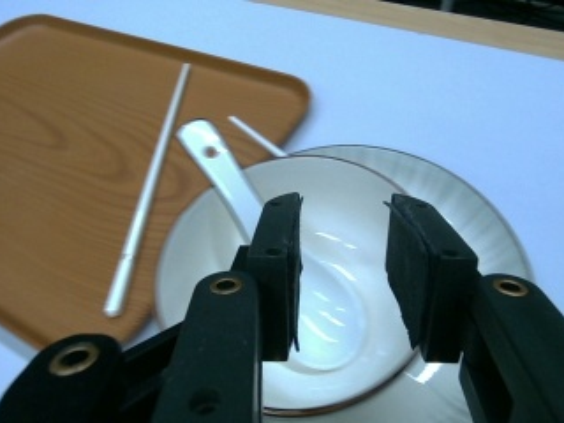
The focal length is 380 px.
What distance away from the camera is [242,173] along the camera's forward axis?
7.16 inches

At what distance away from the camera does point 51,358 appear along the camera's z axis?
0.196 ft

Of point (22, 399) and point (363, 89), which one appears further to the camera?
point (363, 89)

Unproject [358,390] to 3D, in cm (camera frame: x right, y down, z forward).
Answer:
(3.4, 7.8, 16.5)

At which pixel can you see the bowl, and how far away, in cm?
(203, 265), 18.3 cm

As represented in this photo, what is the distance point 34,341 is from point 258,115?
0.706 ft

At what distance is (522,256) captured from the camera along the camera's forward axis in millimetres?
183

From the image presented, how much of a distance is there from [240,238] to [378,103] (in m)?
0.192

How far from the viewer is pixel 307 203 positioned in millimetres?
198

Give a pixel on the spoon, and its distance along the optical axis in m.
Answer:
[230,180], 0.180 m

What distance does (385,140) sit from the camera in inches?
11.45

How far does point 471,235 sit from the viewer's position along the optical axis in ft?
0.684

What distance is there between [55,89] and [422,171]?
0.343 m

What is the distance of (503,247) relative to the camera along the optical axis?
0.192 meters

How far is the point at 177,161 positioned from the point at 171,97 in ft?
0.267

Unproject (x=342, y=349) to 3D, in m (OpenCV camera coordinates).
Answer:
(0.028, 0.064, 0.175)

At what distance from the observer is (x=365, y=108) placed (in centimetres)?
31.6

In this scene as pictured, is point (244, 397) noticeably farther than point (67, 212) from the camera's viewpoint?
No

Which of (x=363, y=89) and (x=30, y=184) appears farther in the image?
(x=363, y=89)
